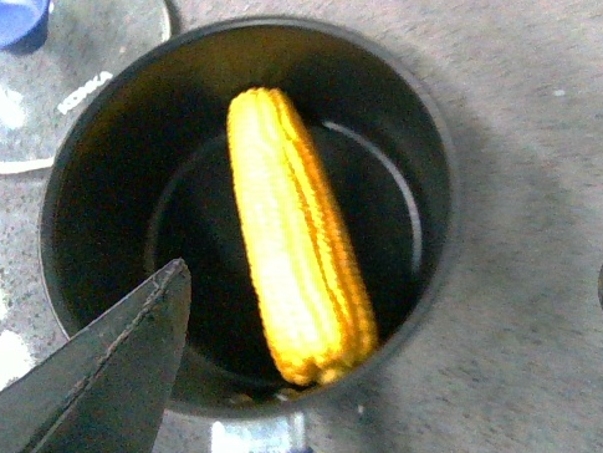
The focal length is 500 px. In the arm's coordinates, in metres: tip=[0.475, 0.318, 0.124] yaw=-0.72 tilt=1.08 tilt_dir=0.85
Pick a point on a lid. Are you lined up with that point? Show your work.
Lid: pixel (21, 91)
Going straight down, the gripper lands at: (367, 356)
Offset right in the picture ≈ -0.227 m
Offset up in the picture ≈ 0.174 m
Picture right, in the arm's axes = (cos(yaw), sin(yaw)) = (cos(-0.72), sin(-0.72)) = (0.752, -0.659)
Picture up, in the arm's axes = (-sin(yaw), cos(yaw)) = (0.659, 0.752)
Move = offset right × picture right + offset up × picture up = -0.227 × (0.752, -0.659) + 0.174 × (0.659, 0.752) = (-0.056, 0.280) m
Target = tip + move = (0.475, 0.318) + (-0.056, 0.280) = (0.419, 0.598) m
Distance to move = √((-0.056)² + 0.280²) = 0.286 m
Lined up (within 0.02 m)? 0.286 ≥ 0.02, so no
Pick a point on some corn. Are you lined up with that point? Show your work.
Corn: pixel (315, 304)
Going straight down, the gripper lands at: (367, 356)
Offset right in the picture ≈ -0.021 m
Offset up in the picture ≈ 0.024 m
Picture right, in the arm's axes = (cos(yaw), sin(yaw)) = (cos(-0.72), sin(-0.72)) = (0.752, -0.659)
Picture up, in the arm's axes = (-sin(yaw), cos(yaw)) = (0.659, 0.752)
Move = offset right × picture right + offset up × picture up = -0.021 × (0.752, -0.659) + 0.024 × (0.659, 0.752) = (0.000, 0.032) m
Target = tip + move = (0.475, 0.318) + (0.000, 0.032) = (0.475, 0.350) m
Distance to move = √(0.000² + 0.032²) = 0.032 m
Lined up (within 0.02 m)? 0.032 ≥ 0.02, so no
